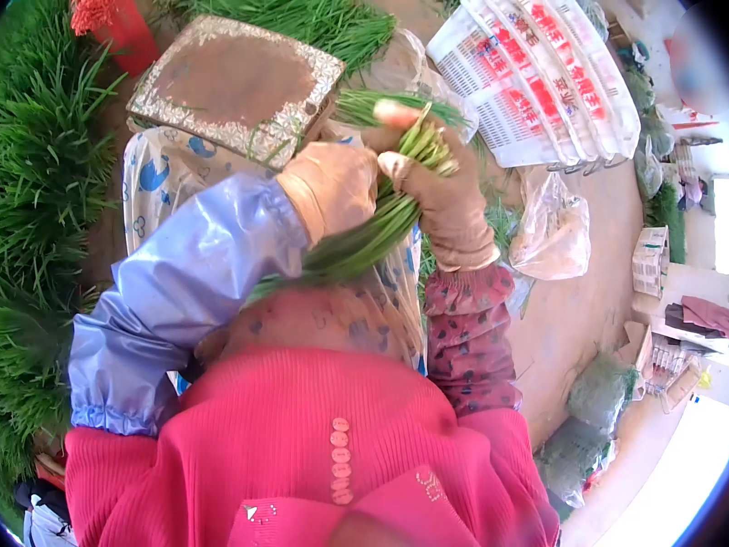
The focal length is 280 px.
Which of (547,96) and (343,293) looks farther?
(547,96)

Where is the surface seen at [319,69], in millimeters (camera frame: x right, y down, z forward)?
(-93, -454, 495)

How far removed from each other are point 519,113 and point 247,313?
94.9 cm

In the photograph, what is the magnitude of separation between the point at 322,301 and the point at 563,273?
117.1 cm

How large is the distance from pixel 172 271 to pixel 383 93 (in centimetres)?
83.4

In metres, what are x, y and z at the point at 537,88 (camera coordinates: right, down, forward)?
(0.528, -0.537, 0.575)

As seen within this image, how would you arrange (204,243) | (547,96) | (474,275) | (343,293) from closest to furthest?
(204,243), (474,275), (343,293), (547,96)

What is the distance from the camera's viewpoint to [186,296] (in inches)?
6.92

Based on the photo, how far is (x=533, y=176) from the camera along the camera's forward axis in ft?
3.126

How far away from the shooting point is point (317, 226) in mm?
213

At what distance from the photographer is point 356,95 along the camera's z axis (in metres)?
0.754

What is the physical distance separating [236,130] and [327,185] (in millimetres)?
403

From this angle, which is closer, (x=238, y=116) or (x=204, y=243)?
(x=204, y=243)

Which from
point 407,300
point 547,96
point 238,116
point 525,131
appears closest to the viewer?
point 407,300

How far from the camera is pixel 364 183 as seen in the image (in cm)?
21.8

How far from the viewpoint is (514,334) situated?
113.9cm

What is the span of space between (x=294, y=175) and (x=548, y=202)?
115.8 centimetres

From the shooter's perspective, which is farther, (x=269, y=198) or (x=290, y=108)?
(x=290, y=108)

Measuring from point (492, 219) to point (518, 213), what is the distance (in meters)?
0.174

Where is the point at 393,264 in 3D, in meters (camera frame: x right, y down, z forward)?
(0.042, -0.012, 0.405)

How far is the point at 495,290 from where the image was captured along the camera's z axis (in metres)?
0.252

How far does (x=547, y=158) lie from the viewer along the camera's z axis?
727 mm

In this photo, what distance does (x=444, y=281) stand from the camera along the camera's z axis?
280mm
